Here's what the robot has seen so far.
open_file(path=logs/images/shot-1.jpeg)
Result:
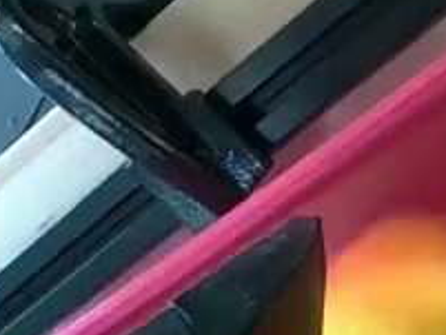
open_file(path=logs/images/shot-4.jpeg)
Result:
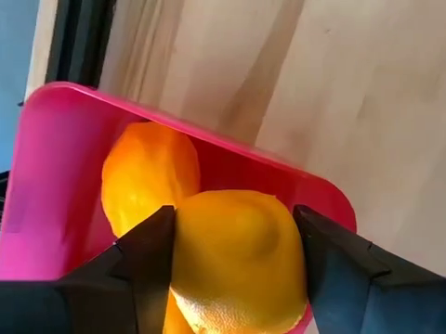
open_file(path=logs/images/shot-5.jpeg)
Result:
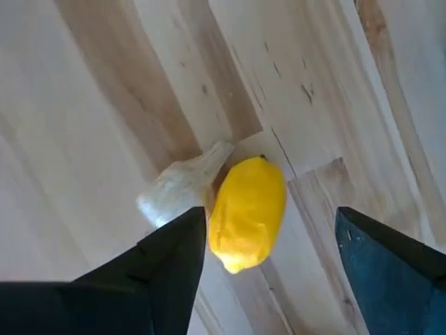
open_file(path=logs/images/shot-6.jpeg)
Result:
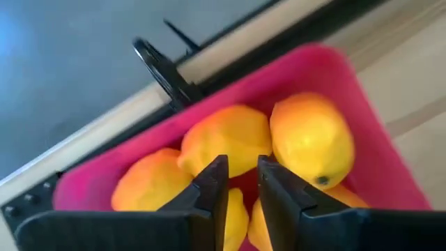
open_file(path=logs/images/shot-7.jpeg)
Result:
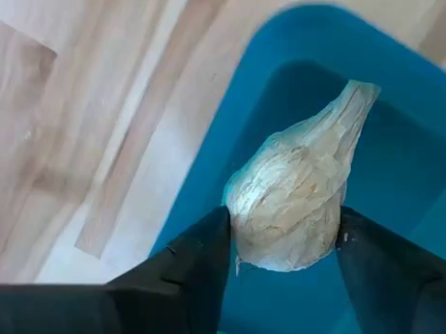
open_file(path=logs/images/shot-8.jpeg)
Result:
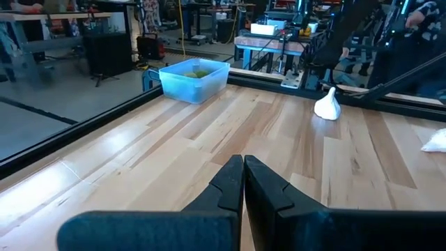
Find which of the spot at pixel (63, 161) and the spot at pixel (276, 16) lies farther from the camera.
The spot at pixel (276, 16)

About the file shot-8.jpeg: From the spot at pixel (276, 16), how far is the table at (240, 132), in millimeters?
2399 mm

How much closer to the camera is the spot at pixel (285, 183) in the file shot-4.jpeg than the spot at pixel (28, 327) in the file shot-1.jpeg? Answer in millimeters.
42 mm

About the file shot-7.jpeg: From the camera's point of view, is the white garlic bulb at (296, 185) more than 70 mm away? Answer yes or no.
Yes

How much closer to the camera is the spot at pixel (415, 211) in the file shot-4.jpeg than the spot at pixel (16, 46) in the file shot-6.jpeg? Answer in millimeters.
1005 mm

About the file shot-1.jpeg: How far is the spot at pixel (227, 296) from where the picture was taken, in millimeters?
79 mm

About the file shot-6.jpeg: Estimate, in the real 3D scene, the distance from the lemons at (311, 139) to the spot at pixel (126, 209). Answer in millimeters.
125 mm

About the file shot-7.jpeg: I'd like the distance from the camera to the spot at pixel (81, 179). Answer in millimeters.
178 mm

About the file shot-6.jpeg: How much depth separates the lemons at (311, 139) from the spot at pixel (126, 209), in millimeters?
25 mm

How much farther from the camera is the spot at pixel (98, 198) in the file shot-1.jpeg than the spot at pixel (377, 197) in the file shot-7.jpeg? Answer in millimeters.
28 mm

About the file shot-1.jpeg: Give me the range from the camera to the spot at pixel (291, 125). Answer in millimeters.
166 mm

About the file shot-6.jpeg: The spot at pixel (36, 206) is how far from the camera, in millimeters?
178 mm

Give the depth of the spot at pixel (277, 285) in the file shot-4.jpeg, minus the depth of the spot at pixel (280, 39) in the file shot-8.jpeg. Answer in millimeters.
-1506 mm

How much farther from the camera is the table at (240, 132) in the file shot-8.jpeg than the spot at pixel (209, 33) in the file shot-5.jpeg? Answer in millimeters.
251 mm

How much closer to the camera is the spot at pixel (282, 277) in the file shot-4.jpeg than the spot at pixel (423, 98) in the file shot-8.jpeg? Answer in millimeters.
541 mm

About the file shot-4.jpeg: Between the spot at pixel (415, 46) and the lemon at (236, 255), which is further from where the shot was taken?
The spot at pixel (415, 46)

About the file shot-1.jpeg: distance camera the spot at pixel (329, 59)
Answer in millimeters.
159 mm

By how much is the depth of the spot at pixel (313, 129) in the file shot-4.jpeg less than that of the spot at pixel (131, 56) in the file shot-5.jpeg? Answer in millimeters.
40 mm

